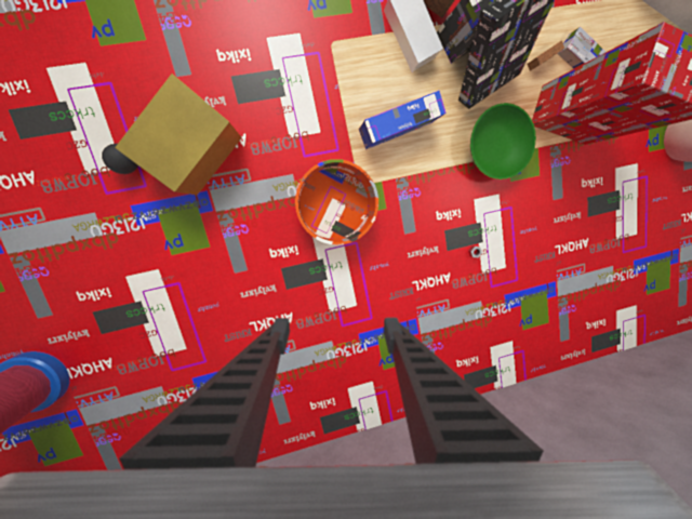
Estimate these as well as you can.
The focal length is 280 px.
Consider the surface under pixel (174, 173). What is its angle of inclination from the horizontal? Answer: 0 degrees
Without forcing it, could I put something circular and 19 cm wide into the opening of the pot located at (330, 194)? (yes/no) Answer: no
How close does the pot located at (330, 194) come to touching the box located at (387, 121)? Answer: 4 cm
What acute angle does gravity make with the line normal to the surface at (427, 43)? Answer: 0 degrees
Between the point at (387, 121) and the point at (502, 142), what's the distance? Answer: 22 cm
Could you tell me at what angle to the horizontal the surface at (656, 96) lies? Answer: 90 degrees
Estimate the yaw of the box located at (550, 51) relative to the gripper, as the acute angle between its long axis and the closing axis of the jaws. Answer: 34 degrees
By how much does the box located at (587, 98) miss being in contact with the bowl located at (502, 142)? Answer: 2 cm
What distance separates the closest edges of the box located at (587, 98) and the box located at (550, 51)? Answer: 3 cm
